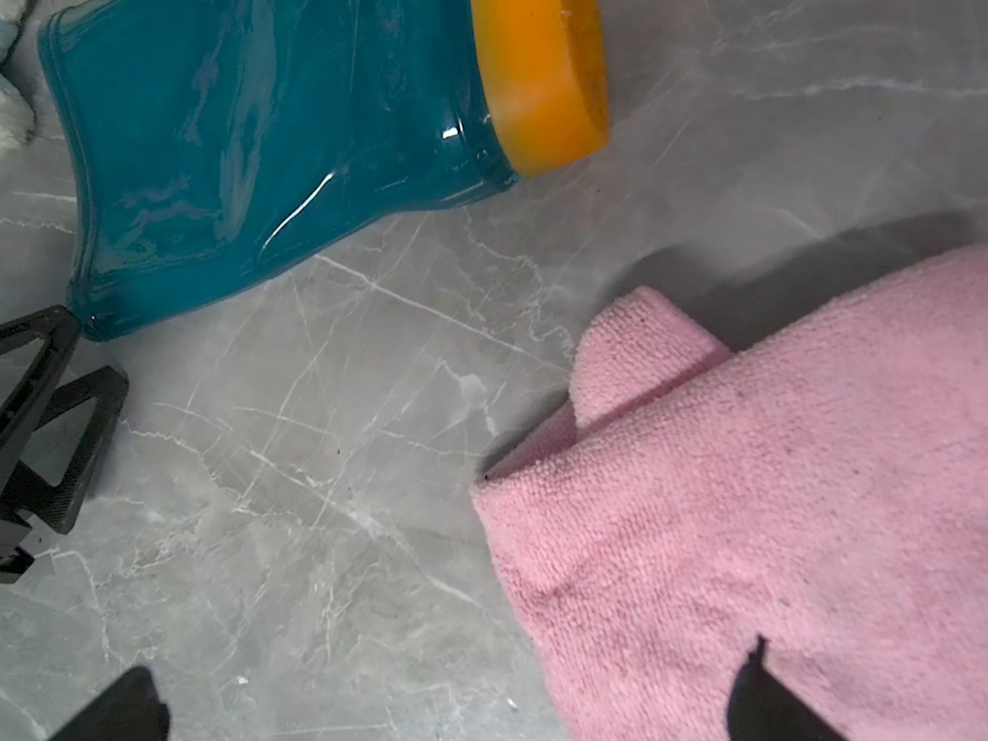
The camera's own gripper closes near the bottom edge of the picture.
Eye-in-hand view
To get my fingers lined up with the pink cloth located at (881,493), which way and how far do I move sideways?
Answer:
13.4 cm to the right
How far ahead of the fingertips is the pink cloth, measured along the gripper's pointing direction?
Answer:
7.3 cm
